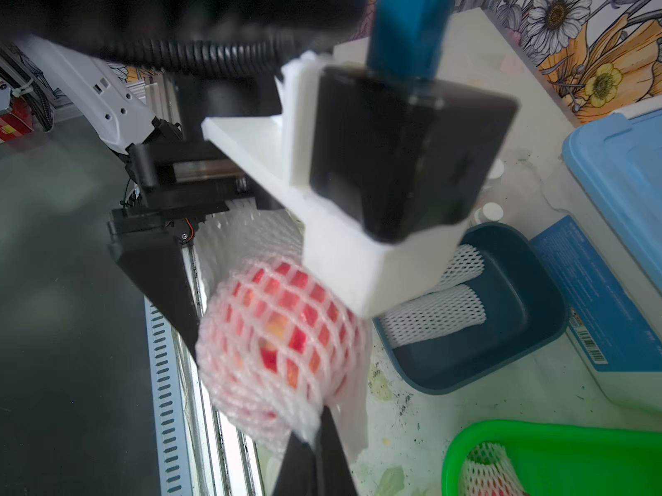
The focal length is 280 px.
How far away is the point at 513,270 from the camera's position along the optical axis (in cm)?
44.1

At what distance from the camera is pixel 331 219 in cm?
6.3

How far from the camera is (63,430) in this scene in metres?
0.361

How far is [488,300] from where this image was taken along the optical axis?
0.442 metres

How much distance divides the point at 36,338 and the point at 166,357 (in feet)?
0.715

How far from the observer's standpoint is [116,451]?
1.161 feet

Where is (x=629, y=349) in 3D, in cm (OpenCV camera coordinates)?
(34.7, 11.2, 34.3)

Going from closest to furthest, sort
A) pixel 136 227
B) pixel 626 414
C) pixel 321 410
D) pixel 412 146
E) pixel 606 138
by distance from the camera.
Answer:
pixel 412 146, pixel 321 410, pixel 136 227, pixel 606 138, pixel 626 414

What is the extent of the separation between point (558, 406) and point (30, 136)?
1035mm

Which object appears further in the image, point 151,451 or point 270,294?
point 151,451

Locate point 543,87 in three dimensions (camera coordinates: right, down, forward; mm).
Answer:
(446, -316, 629)

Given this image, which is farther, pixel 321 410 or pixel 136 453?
pixel 136 453

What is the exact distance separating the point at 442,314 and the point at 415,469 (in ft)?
0.625

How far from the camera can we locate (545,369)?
409 mm

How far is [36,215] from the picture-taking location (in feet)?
1.580

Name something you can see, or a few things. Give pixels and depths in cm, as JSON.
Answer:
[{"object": "dark blue plastic tub", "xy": [526, 300], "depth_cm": 42.9}]

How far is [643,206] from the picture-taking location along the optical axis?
0.976ft

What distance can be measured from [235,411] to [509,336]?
17.58 inches
